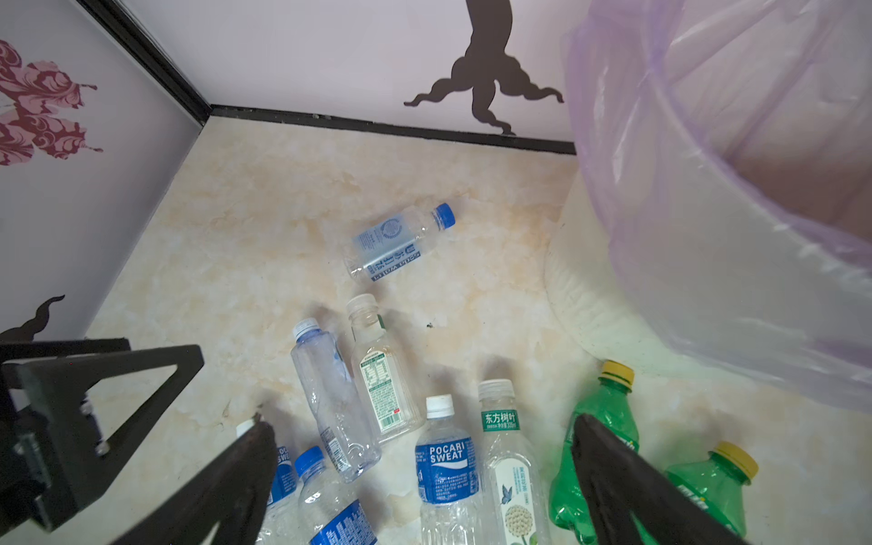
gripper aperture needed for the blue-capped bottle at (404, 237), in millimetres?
63mm
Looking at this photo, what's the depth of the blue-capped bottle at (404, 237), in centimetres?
40.1cm
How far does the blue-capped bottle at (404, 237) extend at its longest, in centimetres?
16.1cm
